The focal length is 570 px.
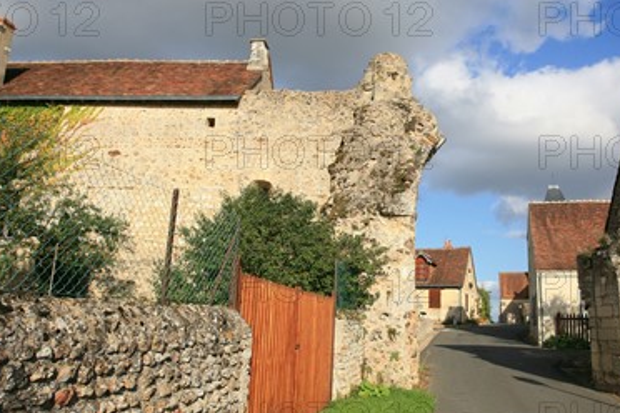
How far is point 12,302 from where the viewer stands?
11.6ft

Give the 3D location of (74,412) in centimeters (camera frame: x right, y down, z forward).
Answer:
(-146, 129, 378)

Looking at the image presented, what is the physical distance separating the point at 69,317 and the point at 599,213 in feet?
101

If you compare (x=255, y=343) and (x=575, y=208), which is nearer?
(x=255, y=343)

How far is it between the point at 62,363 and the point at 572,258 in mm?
28653

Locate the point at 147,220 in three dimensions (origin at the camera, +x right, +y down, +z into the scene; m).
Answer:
(-4.88, 0.42, 18.06)

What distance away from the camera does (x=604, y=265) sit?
12.7 meters

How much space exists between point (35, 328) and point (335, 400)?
8469 millimetres

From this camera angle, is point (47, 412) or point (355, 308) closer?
point (47, 412)

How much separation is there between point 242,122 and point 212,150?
129 cm

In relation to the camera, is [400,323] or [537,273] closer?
[400,323]

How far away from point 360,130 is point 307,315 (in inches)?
279

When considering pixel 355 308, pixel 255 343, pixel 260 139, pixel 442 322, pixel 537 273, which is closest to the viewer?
pixel 255 343

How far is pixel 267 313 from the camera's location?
770cm

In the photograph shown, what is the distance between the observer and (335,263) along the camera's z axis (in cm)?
1213

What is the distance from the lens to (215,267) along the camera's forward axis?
21.3 feet

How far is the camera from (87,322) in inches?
159

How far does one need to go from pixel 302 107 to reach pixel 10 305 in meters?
14.8

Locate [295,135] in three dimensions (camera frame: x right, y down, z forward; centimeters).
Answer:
(-40, -217, 1771)

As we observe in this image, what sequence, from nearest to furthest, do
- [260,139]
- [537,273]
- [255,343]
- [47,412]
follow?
[47,412]
[255,343]
[260,139]
[537,273]

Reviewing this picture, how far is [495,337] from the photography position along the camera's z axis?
31394 millimetres

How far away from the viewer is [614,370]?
12.1 m

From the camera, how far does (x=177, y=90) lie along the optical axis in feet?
63.0
